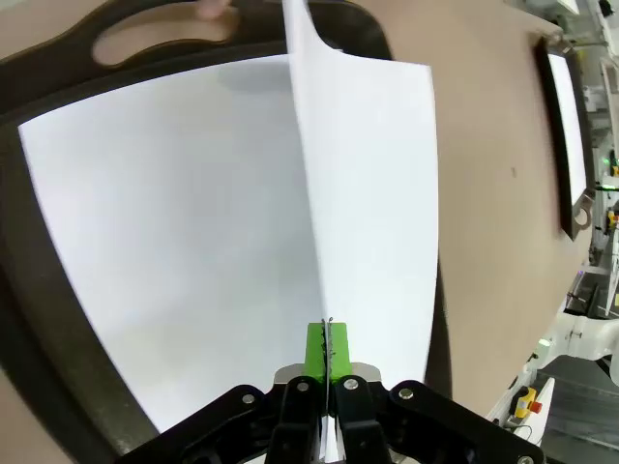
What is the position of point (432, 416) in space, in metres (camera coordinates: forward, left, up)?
(0.090, -0.037, -0.053)

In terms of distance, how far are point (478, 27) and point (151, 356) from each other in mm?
471

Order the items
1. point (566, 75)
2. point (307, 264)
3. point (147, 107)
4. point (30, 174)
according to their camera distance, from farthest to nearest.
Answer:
point (566, 75) > point (307, 264) > point (147, 107) > point (30, 174)

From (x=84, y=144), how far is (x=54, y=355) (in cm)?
11.1

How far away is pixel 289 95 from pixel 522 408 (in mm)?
1185

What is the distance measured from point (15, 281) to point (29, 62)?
108 mm

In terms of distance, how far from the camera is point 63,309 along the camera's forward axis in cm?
14.7

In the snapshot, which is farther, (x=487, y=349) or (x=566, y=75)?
(x=566, y=75)

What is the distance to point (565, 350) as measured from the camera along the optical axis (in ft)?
2.431

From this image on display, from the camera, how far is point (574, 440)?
8.513 ft

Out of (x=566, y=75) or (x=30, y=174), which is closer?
(x=30, y=174)

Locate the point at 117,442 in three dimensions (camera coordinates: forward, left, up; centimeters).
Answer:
(16.0, 11.3, -12.2)

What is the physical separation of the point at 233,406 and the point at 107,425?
0.124 meters

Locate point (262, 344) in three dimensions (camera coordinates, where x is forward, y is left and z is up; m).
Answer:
(0.211, 0.029, -0.067)

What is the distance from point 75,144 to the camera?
142 mm

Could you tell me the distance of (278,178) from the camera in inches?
8.20

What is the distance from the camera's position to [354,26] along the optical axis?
0.696 feet

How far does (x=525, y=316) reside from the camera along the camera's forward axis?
0.480 metres

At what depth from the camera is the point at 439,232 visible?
312mm

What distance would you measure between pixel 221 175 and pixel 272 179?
32 millimetres

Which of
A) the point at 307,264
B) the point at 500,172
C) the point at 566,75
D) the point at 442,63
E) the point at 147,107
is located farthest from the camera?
the point at 566,75

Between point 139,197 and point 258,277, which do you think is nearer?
point 139,197

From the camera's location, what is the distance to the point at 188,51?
16.8cm
